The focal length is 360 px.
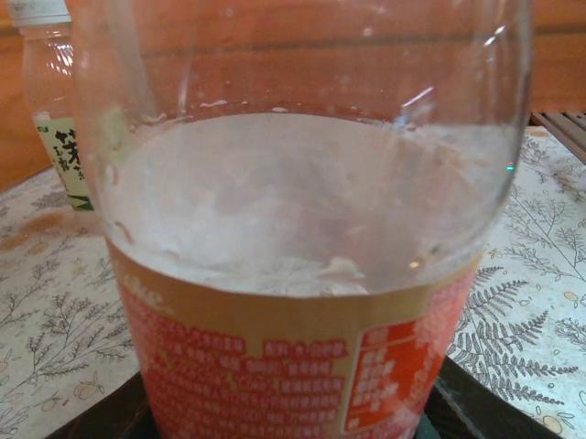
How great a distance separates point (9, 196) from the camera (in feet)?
1.477

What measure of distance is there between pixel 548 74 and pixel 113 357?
2.226ft

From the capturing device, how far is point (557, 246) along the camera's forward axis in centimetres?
29.0

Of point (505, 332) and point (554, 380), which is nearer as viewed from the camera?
point (554, 380)

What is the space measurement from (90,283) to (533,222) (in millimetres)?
388

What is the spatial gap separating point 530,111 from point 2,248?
0.741 meters

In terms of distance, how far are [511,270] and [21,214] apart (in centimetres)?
49.9

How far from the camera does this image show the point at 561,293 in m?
0.246

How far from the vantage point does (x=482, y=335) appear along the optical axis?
0.221m

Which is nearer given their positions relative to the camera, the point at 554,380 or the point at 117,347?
the point at 554,380

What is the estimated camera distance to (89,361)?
0.735 ft

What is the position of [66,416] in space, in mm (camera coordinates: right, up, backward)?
(-125, -109, -194)

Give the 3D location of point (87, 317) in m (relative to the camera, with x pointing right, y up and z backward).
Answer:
(-0.150, -0.072, -0.257)

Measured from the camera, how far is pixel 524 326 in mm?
224

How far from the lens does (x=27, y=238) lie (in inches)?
14.13

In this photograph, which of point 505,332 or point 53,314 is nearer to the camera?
point 505,332

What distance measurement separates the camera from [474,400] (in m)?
0.061

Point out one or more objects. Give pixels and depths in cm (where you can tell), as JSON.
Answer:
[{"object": "red-and-white label", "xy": [301, 366]}, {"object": "yellow-green label", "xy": [56, 123], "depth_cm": 29.2}, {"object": "white cap", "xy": [37, 12]}]
